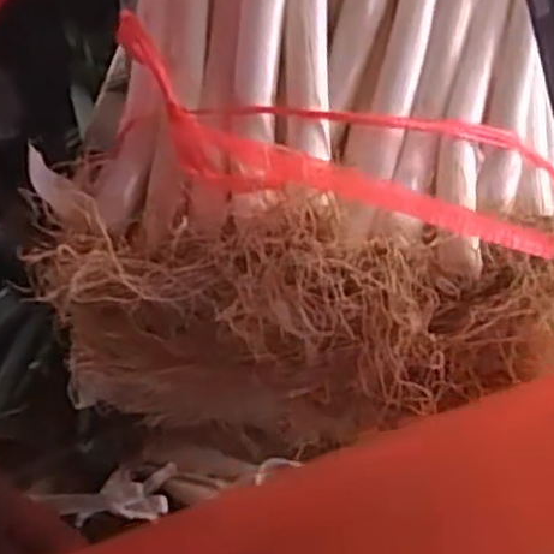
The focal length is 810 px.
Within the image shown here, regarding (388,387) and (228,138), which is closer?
(388,387)

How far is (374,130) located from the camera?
397 mm

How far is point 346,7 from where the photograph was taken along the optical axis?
430mm

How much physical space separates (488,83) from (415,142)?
5.2 centimetres

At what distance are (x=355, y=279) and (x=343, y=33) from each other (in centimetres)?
15.4

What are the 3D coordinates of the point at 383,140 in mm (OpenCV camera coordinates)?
(52, -65, 394)

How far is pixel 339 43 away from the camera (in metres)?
0.424

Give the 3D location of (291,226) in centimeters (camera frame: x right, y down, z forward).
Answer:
(0.6, -2.1, 34.8)

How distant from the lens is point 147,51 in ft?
1.341

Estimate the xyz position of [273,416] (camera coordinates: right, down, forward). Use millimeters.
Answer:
(-2, 82, 470)

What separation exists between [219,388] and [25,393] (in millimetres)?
283

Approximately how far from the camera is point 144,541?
1.131 ft

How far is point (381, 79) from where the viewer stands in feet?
1.363

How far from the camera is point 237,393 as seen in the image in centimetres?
44.9

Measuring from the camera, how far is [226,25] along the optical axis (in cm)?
42.0

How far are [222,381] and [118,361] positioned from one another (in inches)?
2.25

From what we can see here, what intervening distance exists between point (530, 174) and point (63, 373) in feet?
1.451

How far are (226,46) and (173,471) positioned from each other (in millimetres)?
357

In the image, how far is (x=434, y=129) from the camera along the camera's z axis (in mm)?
392
